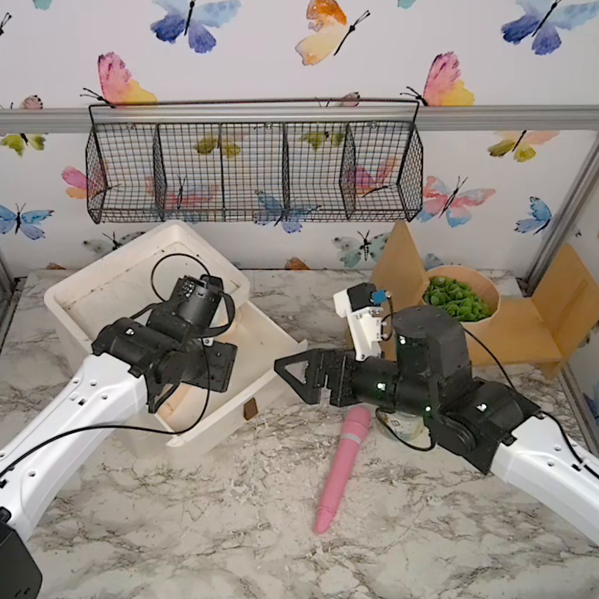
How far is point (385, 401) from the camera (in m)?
0.632
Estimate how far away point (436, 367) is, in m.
0.563
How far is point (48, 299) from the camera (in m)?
0.827
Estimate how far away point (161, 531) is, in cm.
88.6
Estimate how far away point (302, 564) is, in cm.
85.4
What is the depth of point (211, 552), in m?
0.865
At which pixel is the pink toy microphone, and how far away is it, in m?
(358, 419), 0.962 m
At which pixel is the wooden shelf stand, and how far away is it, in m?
(529, 324), 1.065 m
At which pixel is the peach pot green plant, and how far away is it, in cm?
(465, 291), 94.1 cm
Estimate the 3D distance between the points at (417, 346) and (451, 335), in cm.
3.5
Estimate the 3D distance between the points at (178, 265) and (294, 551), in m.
0.497
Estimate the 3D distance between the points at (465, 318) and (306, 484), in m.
0.383
